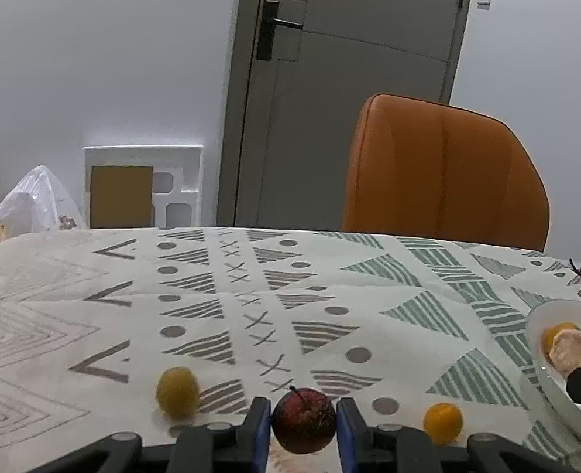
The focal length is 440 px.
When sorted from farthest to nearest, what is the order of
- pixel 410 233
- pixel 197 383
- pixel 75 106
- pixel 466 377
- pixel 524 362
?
pixel 75 106 > pixel 410 233 > pixel 524 362 > pixel 466 377 > pixel 197 383

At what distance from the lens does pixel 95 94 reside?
143.8cm

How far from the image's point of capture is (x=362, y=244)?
0.48 metres

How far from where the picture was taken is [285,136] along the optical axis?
1642 millimetres

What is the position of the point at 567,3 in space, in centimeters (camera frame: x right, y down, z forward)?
(81.7, -75.5, 99.4)

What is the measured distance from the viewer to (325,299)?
1.158ft

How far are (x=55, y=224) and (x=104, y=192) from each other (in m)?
0.25

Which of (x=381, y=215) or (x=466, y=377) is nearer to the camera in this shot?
(x=466, y=377)

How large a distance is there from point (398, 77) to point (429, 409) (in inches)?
63.01

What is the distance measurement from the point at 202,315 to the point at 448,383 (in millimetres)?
187

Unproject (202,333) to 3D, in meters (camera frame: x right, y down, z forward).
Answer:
(-0.063, 0.067, 0.297)

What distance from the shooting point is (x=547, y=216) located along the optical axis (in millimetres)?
784

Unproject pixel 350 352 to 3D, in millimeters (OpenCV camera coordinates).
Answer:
(42, 81, 296)

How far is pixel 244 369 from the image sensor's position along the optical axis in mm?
270

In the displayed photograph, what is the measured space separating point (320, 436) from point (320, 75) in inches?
62.65

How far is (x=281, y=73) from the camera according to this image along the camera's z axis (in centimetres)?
154.2

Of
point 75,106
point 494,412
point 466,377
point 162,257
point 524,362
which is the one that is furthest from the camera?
point 75,106

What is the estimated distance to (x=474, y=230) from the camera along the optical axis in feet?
2.70

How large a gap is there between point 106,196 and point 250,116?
608 millimetres

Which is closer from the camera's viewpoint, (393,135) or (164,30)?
(393,135)

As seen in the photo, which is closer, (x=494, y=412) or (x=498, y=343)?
(x=494, y=412)

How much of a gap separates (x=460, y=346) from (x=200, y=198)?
1.43 m

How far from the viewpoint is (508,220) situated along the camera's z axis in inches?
31.82
